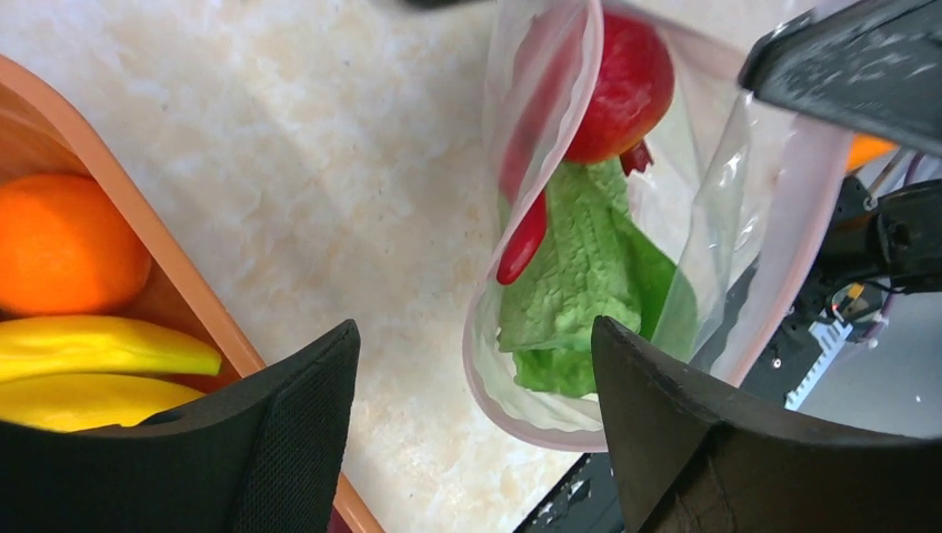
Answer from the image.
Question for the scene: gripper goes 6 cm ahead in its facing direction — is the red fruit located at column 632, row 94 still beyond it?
Yes
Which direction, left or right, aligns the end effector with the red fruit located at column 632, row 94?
Right
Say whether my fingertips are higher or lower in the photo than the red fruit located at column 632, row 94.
Lower
